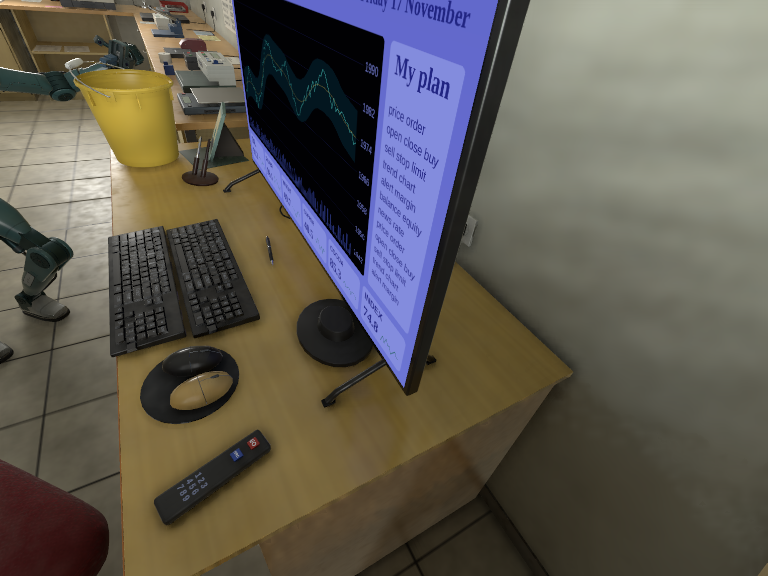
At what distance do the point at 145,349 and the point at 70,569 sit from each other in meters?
0.389

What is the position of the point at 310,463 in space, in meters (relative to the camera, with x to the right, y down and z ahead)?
(-0.122, 0.291, 0.608)

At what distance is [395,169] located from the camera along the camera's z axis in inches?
19.46

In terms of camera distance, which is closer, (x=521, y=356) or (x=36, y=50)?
(x=521, y=356)

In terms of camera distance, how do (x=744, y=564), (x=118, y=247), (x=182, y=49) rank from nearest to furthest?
1. (x=744, y=564)
2. (x=118, y=247)
3. (x=182, y=49)

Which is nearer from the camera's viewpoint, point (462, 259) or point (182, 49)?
point (462, 259)

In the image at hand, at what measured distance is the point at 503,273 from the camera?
951 mm

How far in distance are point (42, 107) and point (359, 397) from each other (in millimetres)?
4901

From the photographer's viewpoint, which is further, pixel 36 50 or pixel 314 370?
pixel 36 50

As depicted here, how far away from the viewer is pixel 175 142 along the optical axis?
1.378 metres

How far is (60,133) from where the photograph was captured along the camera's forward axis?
3.241 m

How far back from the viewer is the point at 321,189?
2.511ft

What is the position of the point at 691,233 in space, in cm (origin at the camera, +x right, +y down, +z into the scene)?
(48.2, -8.5, 57.4)

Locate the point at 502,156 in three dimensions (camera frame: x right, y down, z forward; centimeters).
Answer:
(27.8, -30.8, 85.9)

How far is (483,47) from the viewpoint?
320 mm

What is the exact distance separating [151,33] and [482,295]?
3.607 metres

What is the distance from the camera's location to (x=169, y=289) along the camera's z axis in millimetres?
844

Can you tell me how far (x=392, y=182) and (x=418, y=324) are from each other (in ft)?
0.683

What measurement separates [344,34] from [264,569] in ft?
4.466

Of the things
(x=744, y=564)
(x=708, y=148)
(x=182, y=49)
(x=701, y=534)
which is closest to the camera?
(x=708, y=148)

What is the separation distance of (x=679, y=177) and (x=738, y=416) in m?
0.389

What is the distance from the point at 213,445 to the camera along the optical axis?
614 millimetres

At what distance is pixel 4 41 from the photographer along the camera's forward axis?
3.410 meters
